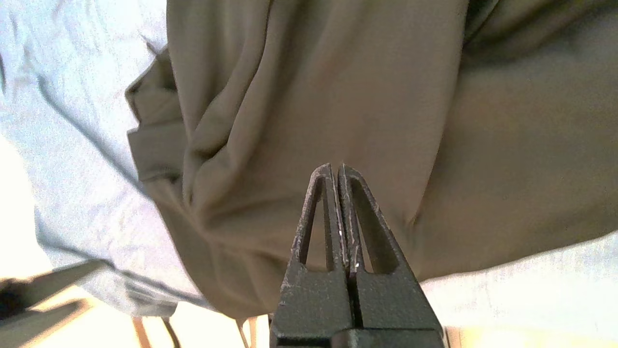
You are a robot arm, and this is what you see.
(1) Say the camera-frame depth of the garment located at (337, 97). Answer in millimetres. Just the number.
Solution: 228
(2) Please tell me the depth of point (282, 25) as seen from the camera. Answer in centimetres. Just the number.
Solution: 22.2
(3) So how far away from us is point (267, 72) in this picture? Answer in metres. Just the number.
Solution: 0.230
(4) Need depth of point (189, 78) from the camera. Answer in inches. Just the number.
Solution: 10.2
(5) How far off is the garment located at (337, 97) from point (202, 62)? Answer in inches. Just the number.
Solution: 4.6
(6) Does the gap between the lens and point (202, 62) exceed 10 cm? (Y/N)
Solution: Y
